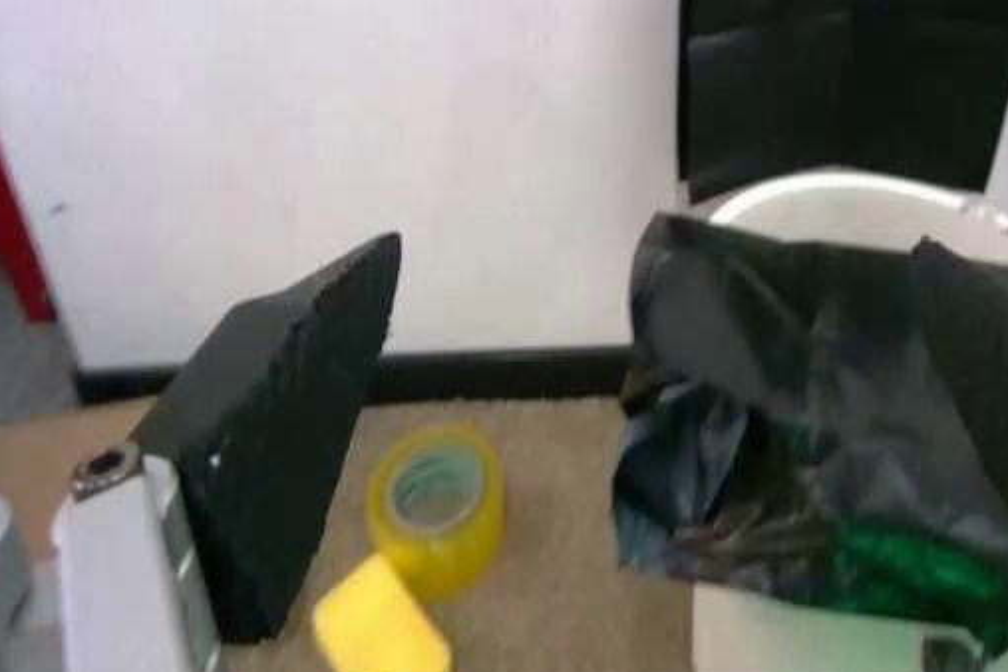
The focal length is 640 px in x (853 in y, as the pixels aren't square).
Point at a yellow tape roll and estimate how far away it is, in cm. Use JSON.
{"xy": [436, 488], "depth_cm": 62.4}
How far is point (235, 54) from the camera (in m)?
0.57
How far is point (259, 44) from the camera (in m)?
0.56
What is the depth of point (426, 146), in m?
0.61
